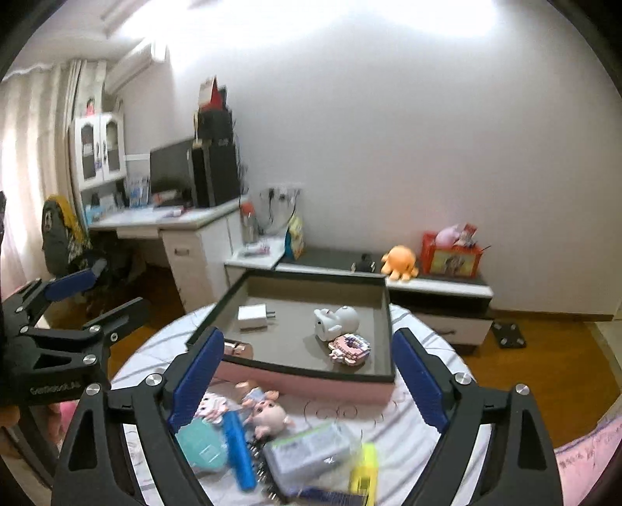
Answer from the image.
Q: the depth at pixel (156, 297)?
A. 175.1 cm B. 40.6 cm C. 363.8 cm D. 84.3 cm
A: A.
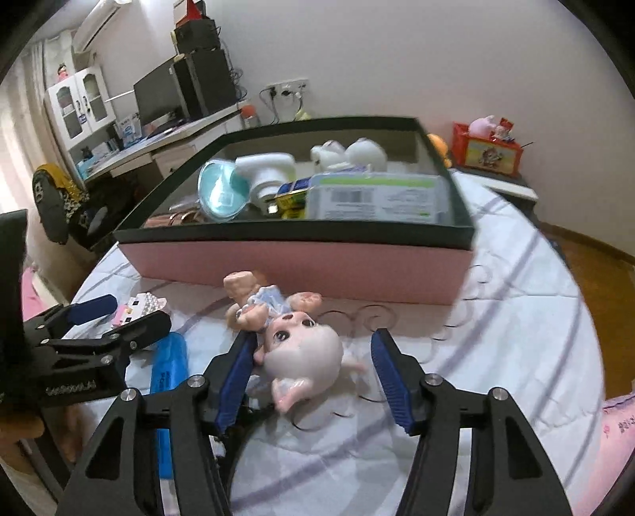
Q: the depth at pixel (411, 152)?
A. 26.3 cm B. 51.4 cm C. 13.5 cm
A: A.
